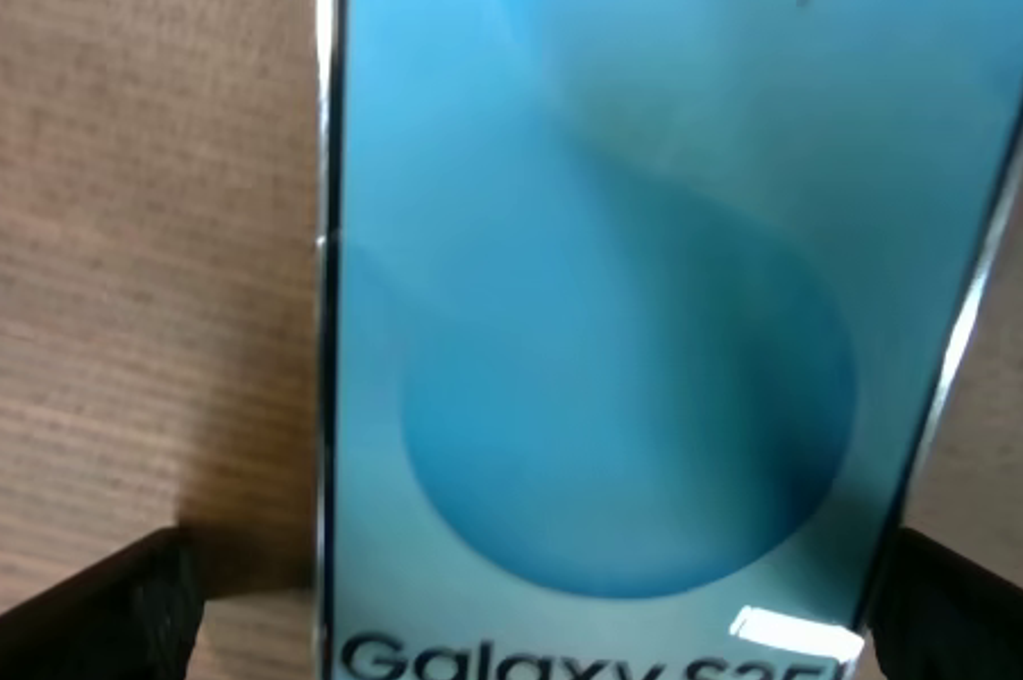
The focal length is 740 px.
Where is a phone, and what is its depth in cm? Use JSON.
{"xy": [681, 100], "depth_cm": 6.9}
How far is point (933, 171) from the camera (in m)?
0.072
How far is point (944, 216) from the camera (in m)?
0.074
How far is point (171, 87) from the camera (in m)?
0.079
